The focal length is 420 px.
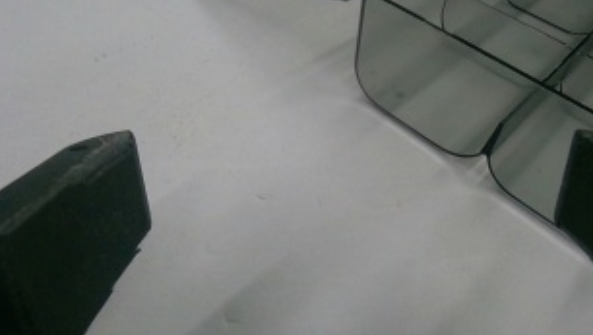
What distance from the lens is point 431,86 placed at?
14.9 centimetres

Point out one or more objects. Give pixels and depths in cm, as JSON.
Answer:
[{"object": "box", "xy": [464, 103], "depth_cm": 15.0}]

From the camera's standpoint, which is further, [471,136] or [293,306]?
[471,136]

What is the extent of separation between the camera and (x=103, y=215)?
0.065 m

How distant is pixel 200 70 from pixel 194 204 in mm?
67

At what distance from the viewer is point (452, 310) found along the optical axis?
0.384 feet

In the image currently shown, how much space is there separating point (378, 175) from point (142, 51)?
0.114 m

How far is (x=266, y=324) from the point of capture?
0.115m

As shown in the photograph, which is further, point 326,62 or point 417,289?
point 326,62

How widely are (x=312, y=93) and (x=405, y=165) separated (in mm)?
49

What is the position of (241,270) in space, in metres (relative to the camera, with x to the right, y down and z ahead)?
(-0.016, 0.030, 0.124)

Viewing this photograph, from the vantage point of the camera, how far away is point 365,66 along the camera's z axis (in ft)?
0.524

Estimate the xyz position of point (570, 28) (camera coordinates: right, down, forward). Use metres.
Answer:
(0.145, -0.074, 0.210)

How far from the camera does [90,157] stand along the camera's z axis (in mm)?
66

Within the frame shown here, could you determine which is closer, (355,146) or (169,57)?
(355,146)

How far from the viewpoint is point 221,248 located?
12.8 centimetres

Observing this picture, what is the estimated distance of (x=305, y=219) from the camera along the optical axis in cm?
13.5
